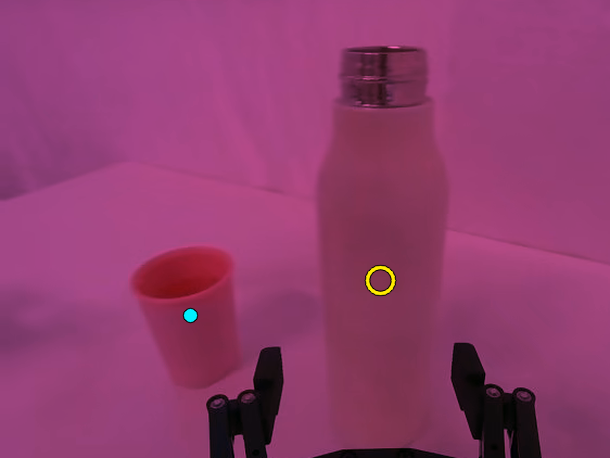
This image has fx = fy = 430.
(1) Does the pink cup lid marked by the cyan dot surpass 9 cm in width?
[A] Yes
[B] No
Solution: [B]
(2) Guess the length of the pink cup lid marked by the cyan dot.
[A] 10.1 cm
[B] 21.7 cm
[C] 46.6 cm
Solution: [A]
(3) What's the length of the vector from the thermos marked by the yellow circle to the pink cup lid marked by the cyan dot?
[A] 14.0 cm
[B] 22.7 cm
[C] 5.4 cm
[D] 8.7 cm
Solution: [A]
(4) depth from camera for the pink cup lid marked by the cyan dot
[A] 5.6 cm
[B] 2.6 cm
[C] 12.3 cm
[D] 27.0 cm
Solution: [D]
